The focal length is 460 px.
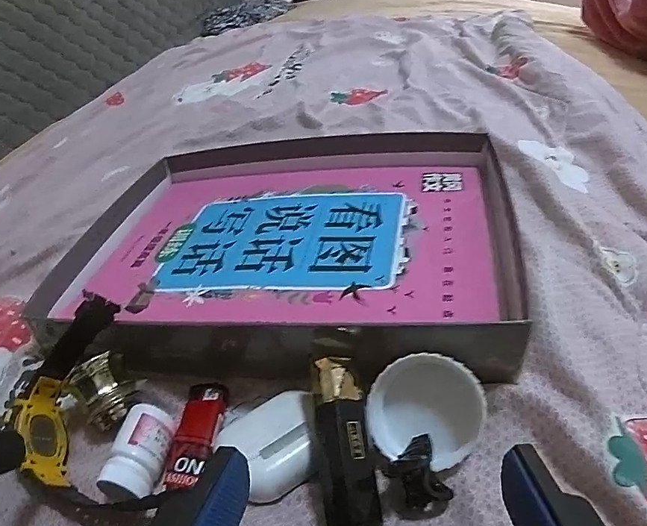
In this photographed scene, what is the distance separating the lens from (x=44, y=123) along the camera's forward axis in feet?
2.612

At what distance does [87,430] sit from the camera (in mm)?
226

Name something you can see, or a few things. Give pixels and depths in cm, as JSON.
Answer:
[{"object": "red lighter", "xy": [192, 435], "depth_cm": 20.5}, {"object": "black clip", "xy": [419, 475], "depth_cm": 16.3}, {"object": "small white pill bottle", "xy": [136, 447], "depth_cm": 18.7}, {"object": "white cap", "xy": [427, 409], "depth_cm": 18.7}, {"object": "bed", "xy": [643, 289], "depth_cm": 24.1}, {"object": "pink book", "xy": [307, 253], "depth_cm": 30.2}]

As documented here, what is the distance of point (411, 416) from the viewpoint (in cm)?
18.9

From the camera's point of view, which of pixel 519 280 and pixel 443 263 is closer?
pixel 519 280

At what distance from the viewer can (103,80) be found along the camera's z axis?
0.955 m

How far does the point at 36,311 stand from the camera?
0.893 feet

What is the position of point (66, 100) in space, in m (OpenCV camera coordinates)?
(-0.567, -0.373, 0.849)

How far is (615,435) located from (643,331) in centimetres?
9.8

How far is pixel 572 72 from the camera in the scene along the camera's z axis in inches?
20.88

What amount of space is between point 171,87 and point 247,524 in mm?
751

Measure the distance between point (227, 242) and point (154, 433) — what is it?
16.4cm

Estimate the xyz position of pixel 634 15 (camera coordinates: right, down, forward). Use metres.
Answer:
(0.562, -0.510, 0.635)

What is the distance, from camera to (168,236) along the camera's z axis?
1.182 ft

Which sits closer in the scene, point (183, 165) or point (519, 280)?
point (519, 280)

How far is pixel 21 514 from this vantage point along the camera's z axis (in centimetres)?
18.4

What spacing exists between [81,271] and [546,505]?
342 millimetres

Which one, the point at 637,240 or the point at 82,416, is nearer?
the point at 82,416
